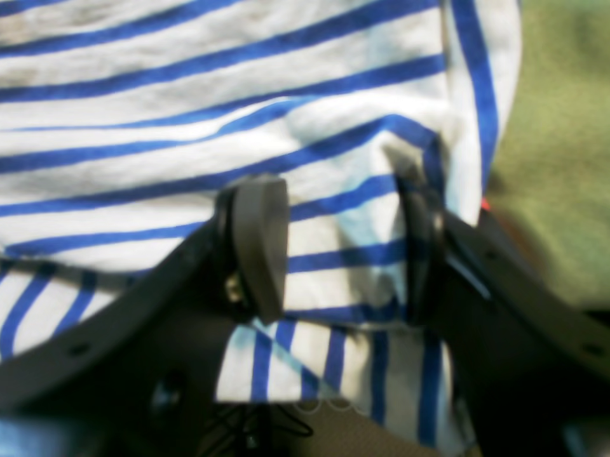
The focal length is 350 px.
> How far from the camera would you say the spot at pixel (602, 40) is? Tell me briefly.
Approximately 12.3 centimetres.
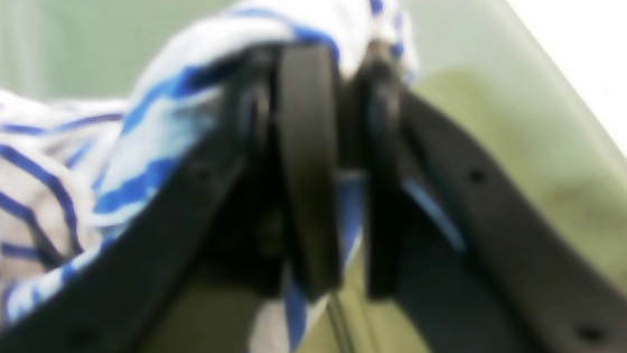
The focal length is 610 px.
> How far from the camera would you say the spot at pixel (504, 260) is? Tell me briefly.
Approximately 6.7 centimetres.
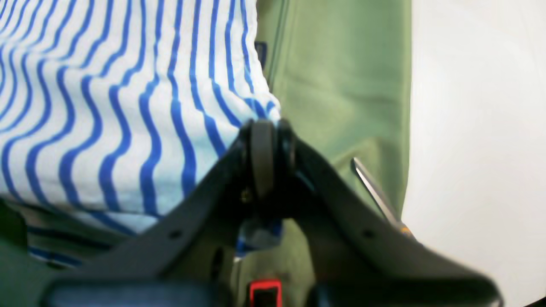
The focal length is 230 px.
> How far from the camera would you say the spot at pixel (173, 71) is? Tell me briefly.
Approximately 19.6 centimetres.
